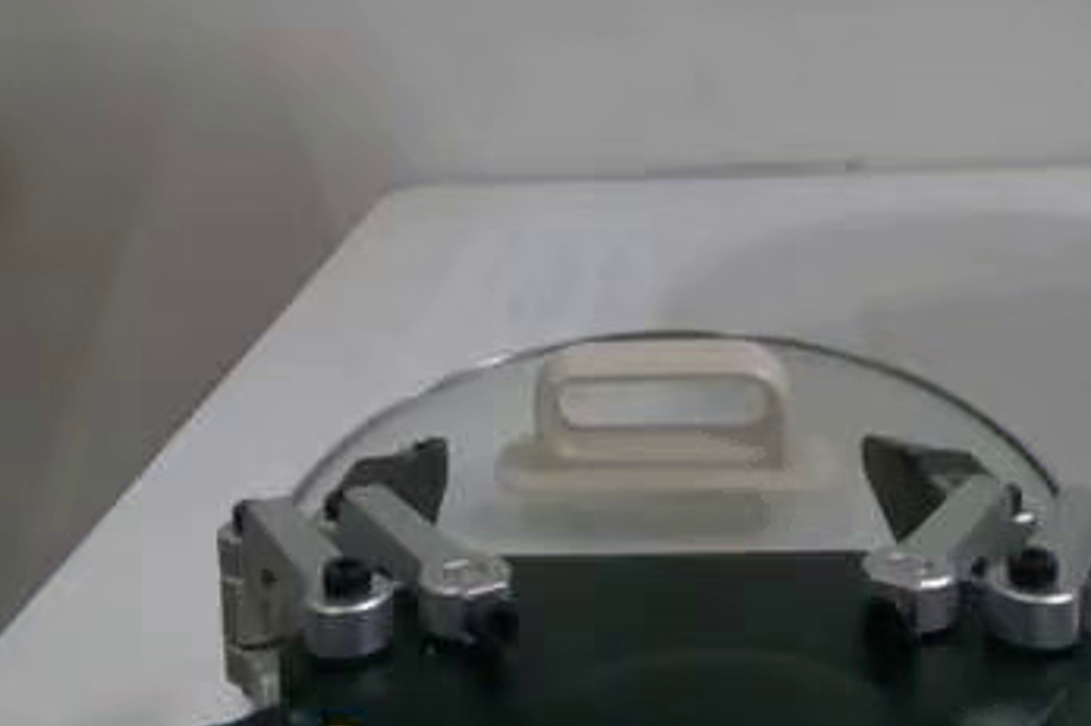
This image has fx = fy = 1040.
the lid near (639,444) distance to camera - 37.0 cm
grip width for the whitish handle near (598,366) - 4.4 cm
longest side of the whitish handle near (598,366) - 8.6 cm
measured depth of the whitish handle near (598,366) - 36.3 cm
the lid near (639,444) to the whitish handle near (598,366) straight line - 3.3 cm
